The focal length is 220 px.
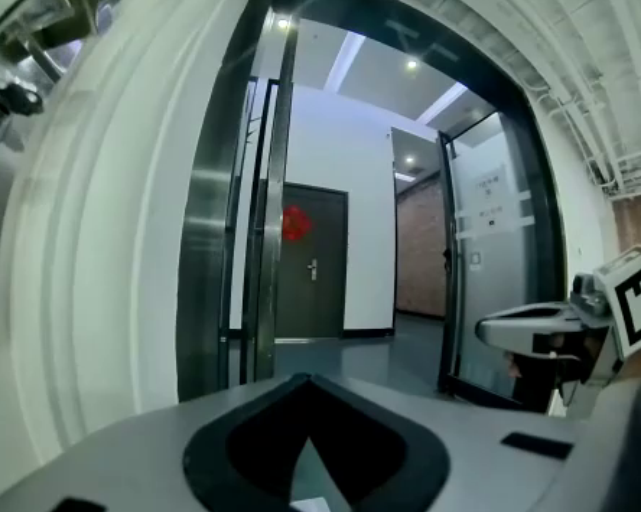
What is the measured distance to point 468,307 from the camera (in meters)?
1.316

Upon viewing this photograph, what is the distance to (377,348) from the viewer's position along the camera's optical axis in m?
2.410

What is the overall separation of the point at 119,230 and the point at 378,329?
3.258 metres

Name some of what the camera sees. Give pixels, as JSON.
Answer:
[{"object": "small stub", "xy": [0, 110]}]

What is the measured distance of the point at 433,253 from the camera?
3786 mm

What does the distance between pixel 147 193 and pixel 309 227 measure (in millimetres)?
2715

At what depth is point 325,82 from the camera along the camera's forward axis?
3.007 m

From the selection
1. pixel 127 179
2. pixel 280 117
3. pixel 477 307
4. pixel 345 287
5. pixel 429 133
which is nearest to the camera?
pixel 127 179

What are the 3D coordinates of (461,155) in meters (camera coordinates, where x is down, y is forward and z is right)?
(-0.769, 1.441, 1.072)

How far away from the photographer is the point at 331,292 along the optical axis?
287.2cm

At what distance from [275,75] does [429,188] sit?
3.305 meters

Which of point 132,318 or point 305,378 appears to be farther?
point 132,318

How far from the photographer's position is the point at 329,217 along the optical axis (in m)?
2.983

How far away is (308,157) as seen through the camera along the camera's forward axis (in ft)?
9.744

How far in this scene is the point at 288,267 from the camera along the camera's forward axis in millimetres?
2717

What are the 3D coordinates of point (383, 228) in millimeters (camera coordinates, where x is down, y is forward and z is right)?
(-417, 3242, 950)

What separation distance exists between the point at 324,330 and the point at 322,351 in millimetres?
481
